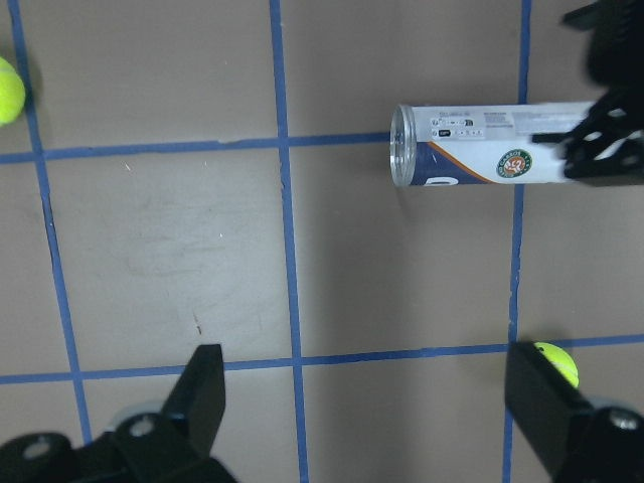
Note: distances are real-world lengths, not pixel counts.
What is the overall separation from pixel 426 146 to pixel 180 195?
247 mm

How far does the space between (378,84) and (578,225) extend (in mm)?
258

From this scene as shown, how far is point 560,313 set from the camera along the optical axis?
50.8cm

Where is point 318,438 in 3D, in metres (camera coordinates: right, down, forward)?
(-0.007, 0.219, 0.524)

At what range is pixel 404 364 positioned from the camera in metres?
0.512

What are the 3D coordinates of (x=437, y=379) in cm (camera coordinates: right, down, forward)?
(12.4, 15.1, 51.6)

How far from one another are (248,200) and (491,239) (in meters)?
0.258

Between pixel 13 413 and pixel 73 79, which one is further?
pixel 13 413

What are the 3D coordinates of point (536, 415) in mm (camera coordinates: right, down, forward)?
(55, 45, 122)

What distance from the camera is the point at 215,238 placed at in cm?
48.1

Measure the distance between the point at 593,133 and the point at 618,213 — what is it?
0.879ft

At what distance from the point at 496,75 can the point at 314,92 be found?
18.2 centimetres

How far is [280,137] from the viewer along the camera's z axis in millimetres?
465

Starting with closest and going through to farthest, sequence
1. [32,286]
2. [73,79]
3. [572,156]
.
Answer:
[572,156]
[73,79]
[32,286]

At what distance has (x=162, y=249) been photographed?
48.1 centimetres

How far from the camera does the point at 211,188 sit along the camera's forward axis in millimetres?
472

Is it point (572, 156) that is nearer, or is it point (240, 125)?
point (572, 156)

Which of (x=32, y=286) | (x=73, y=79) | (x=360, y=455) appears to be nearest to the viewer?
(x=73, y=79)

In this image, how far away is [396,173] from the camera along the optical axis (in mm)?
432

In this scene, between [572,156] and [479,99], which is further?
[479,99]

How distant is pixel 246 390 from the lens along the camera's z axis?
20.14 inches

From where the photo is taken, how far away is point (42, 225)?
1.548ft

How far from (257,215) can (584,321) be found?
0.373m
